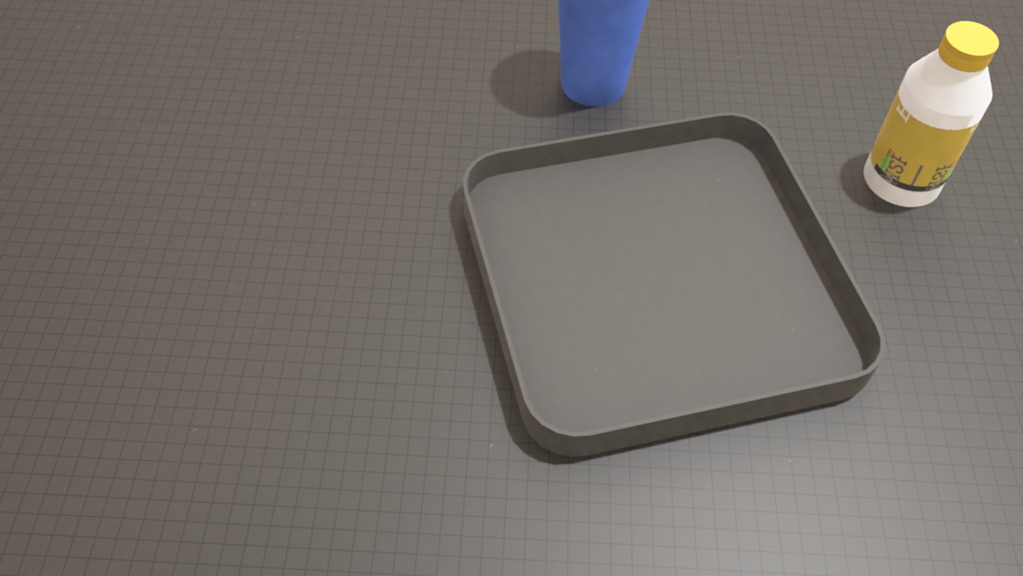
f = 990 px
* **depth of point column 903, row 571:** 20 inches
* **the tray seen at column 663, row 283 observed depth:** 24 inches
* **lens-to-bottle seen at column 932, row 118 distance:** 24 inches
